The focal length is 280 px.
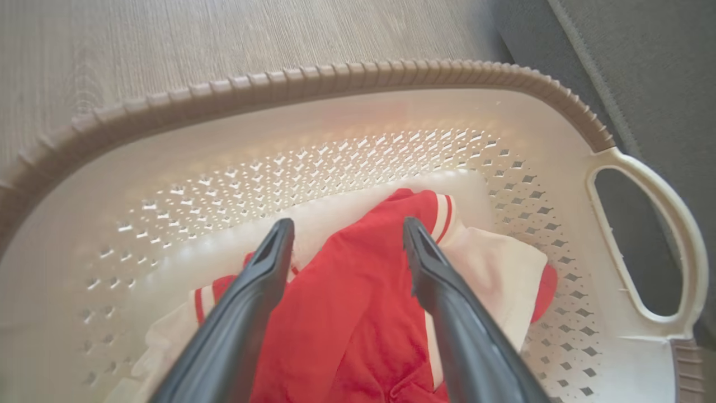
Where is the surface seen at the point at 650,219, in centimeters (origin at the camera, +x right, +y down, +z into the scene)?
(28.3, 2.6, 24.9)

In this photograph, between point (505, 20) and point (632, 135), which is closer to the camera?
point (632, 135)

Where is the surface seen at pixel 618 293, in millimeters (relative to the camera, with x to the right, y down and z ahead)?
(172, 66, 172)

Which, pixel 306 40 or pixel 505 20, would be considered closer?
pixel 306 40

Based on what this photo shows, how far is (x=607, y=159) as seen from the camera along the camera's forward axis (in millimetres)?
161

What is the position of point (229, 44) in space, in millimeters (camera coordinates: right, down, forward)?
(-115, -134, 244)

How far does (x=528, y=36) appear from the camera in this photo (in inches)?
12.65

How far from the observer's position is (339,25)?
0.295m

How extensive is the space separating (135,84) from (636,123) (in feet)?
1.421

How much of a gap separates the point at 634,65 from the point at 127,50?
436mm

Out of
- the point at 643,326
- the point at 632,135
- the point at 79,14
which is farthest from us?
the point at 632,135

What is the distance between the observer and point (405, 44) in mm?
323

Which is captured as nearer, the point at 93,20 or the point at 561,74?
the point at 93,20

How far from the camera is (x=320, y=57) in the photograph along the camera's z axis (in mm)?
275

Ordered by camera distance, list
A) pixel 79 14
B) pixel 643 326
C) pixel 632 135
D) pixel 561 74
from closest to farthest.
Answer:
pixel 643 326 → pixel 79 14 → pixel 632 135 → pixel 561 74

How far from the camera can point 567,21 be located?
0.273m

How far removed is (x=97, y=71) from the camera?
200 mm

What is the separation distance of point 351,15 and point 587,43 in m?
0.245

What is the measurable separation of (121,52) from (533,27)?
41.6cm

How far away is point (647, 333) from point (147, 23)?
0.428m

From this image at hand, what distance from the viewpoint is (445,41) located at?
351mm

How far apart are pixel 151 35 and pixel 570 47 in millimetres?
400

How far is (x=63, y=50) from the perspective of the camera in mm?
195
